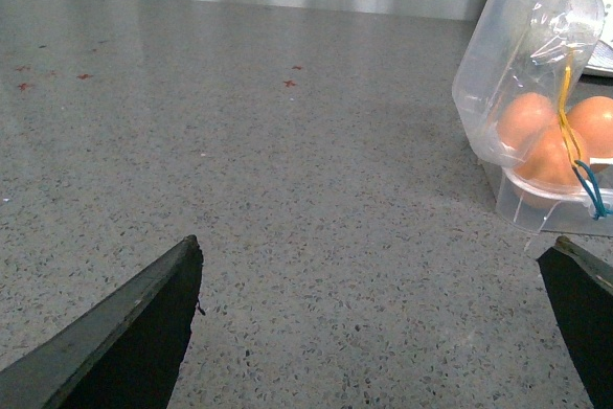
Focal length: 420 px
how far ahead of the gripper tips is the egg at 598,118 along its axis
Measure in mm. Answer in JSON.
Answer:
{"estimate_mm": 174}
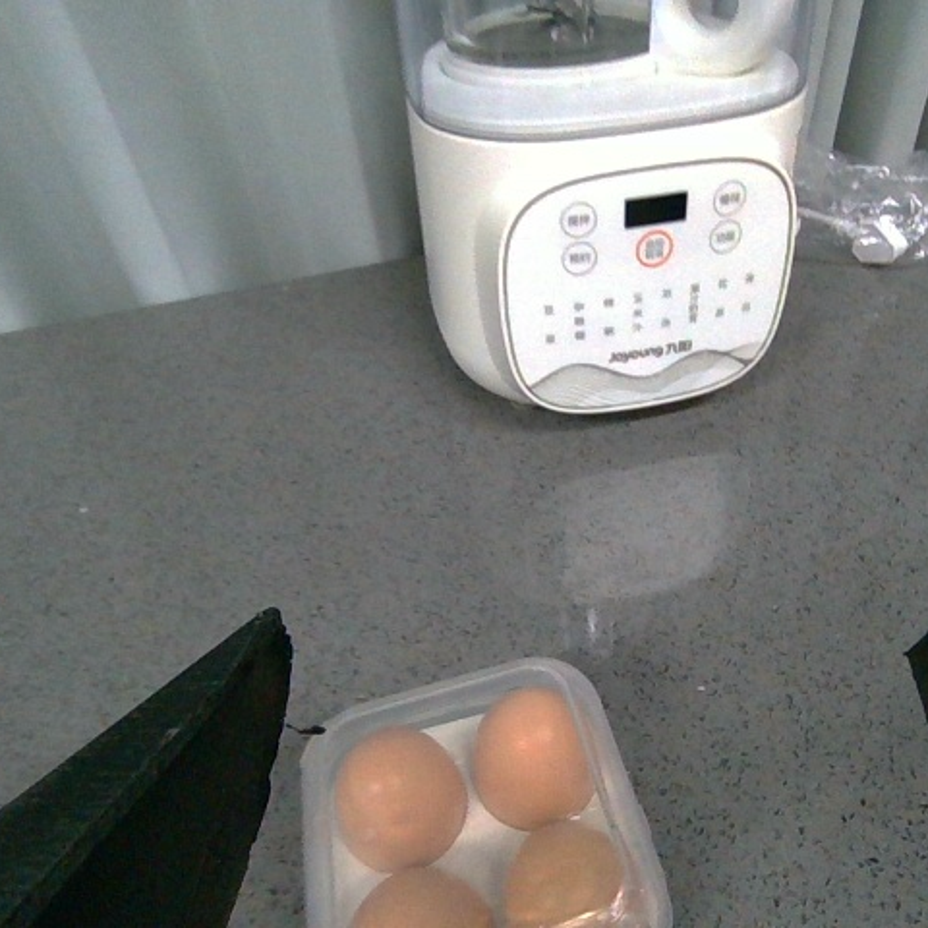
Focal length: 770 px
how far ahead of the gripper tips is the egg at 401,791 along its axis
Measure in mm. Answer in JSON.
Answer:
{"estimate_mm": 76}
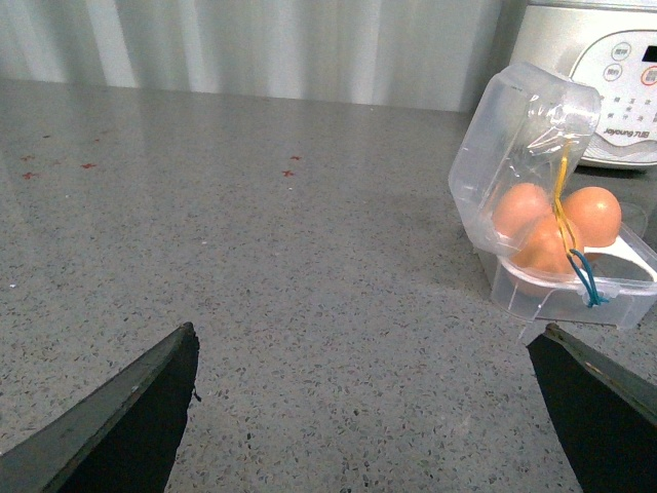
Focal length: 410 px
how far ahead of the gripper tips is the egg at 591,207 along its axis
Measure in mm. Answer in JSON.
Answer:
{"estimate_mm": 175}
